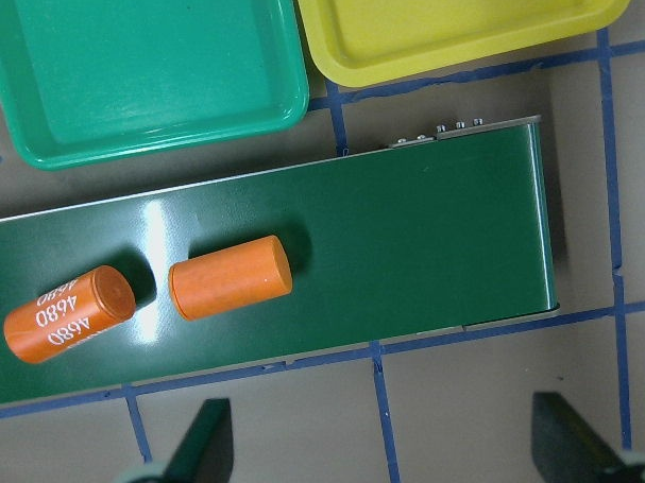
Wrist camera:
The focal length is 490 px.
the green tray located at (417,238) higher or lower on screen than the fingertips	Higher.
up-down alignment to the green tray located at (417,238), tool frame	Up by 2.5 cm.
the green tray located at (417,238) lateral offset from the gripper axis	Right by 4.5 cm.
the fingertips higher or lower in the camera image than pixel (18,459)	Higher.
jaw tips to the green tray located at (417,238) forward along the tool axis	22.7 cm.
